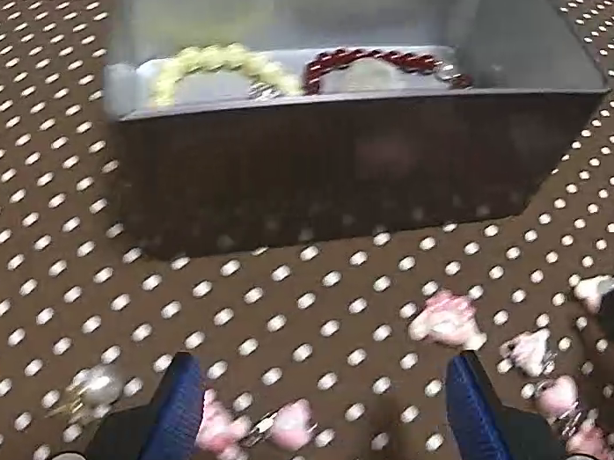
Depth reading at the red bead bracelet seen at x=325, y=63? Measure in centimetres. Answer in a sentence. It's about 22.0 cm away.
